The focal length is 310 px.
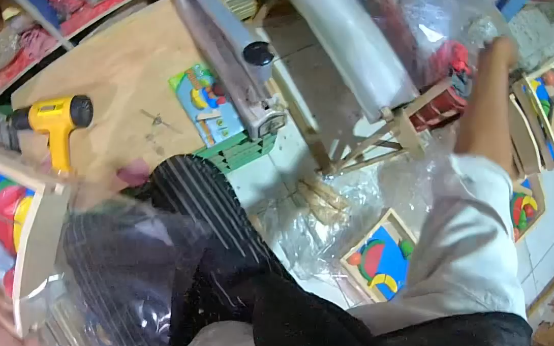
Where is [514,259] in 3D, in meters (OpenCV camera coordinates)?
(0.224, 0.073, 0.220)

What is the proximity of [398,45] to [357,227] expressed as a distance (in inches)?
20.01

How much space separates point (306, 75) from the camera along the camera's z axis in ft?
3.405

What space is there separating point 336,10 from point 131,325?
0.804 m

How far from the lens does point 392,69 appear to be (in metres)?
0.652

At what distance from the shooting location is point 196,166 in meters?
0.542

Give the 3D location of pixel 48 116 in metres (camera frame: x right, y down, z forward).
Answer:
(-0.479, -0.131, 0.525)

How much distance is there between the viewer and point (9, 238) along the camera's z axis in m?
0.271

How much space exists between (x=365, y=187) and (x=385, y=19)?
1.612 feet

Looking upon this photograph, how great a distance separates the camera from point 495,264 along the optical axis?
203mm

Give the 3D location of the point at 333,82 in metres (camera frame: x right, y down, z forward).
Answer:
(0.191, -0.305, 1.011)

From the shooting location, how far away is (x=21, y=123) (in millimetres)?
541

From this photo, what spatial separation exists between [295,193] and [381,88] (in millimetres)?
405

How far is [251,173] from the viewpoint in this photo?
92.5 cm

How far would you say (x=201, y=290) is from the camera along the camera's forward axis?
0.489 meters

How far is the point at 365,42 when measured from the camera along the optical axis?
26.48 inches

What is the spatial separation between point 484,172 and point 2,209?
583 millimetres
